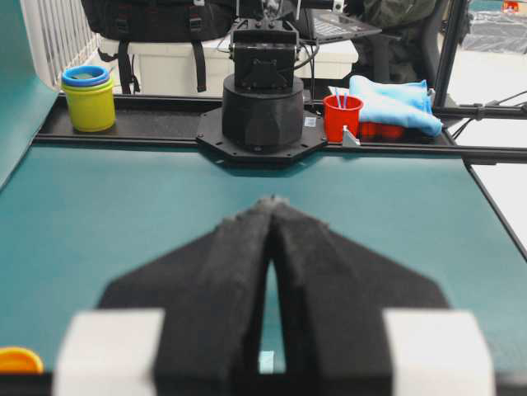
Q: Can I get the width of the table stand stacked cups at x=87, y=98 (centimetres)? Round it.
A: 7 cm
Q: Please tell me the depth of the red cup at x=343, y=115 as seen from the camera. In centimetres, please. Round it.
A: 82 cm
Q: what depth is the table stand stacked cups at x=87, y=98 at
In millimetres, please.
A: 835 mm
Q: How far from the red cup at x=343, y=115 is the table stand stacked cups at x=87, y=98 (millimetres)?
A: 407 mm
